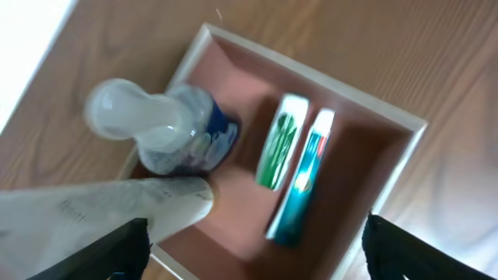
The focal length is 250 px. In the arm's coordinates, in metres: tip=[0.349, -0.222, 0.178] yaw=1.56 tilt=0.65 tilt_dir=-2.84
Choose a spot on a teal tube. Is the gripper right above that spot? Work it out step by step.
Teal tube: at (302, 190)
Going straight down, the gripper lands at: (287, 199)
Error right in the image ~ 0.016 m
Error up in the image ~ 0.009 m
Image right, in the arm's axes = (cos(yaw), sin(yaw)) = (cos(1.56), sin(1.56)) = (0.011, 1.000)
Image up, in the arm's axes = (-sin(yaw), cos(yaw)) = (-1.000, 0.011)
Move = error right * image right + error up * image up = 0.016 * (0.011, 1.000) + 0.009 * (-1.000, 0.011) = (-0.009, 0.016) m
Goal = tip + move = (0.349, -0.222) + (-0.009, 0.016) = (0.340, -0.206) m
Length of the move = sqrt((-0.009)**2 + 0.016**2) = 0.018 m
Lined up (within 0.02 m)? 0.018 < 0.02, so yes
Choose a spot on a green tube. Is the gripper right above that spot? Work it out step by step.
Green tube: at (282, 140)
Going straight down, the gripper lands at: (287, 199)
Error right in the image ~ 0.000 m
Error up in the image ~ 0.055 m
Image right, in the arm's axes = (cos(yaw), sin(yaw)) = (cos(1.56), sin(1.56)) = (0.011, 1.000)
Image up, in the arm's axes = (-sin(yaw), cos(yaw)) = (-1.000, 0.011)
Move = error right * image right + error up * image up = 0.000 * (0.011, 1.000) + 0.055 * (-1.000, 0.011) = (-0.055, 0.001) m
Goal = tip + move = (0.349, -0.222) + (-0.055, 0.001) = (0.294, -0.221) m
Length of the move = sqrt((-0.055)**2 + 0.001**2) = 0.055 m
Lined up (within 0.02 m)? 0.055 >= 0.02, so no
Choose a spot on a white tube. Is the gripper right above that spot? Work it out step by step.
White tube: at (117, 209)
Going straight down, the gripper lands at: (287, 199)
Error right in the image ~ -0.093 m
Error up in the image ~ 0.000 m
Image right, in the arm's axes = (cos(yaw), sin(yaw)) = (cos(1.56), sin(1.56)) = (0.011, 1.000)
Image up, in the arm's axes = (-sin(yaw), cos(yaw)) = (-1.000, 0.011)
Move = error right * image right + error up * image up = -0.093 * (0.011, 1.000) + 0.000 * (-1.000, 0.011) = (-0.001, -0.093) m
Goal = tip + move = (0.349, -0.222) + (-0.001, -0.093) = (0.348, -0.315) m
Length of the move = sqrt((-0.001)**2 + (-0.093)**2) = 0.093 m
Lined up (within 0.02 m)? 0.093 >= 0.02, so no
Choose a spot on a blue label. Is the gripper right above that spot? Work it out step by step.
Blue label: at (219, 122)
Going straight down, the gripper lands at: (287, 199)
Error right in the image ~ -0.054 m
Error up in the image ~ 0.069 m
Image right, in the arm's axes = (cos(yaw), sin(yaw)) = (cos(1.56), sin(1.56)) = (0.011, 1.000)
Image up, in the arm's axes = (-sin(yaw), cos(yaw)) = (-1.000, 0.011)
Move = error right * image right + error up * image up = -0.054 * (0.011, 1.000) + 0.069 * (-1.000, 0.011) = (-0.070, -0.053) m
Goal = tip + move = (0.349, -0.222) + (-0.070, -0.053) = (0.279, -0.275) m
Length of the move = sqrt((-0.070)**2 + (-0.053)**2) = 0.088 m
Lined up (within 0.02 m)? 0.088 >= 0.02, so no
